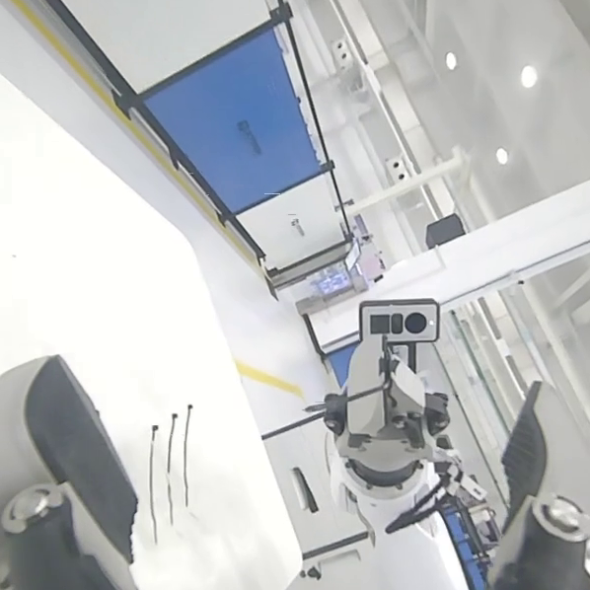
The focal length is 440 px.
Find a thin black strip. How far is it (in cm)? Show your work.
Position in the image: (283, 14)
Opposite edges: (135, 100), (290, 10)
Span in the image = sqrt((290 - 135)^2 + (100 - 10)^2) = 179 px
Actual span ≈ 74.9 cm
Distance from the camera = focal length * actual span / span in the image = 440 * 74.9 / 179 = 184.1 cm
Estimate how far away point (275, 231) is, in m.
3.123
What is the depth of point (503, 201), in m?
4.495
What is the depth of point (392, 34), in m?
4.796
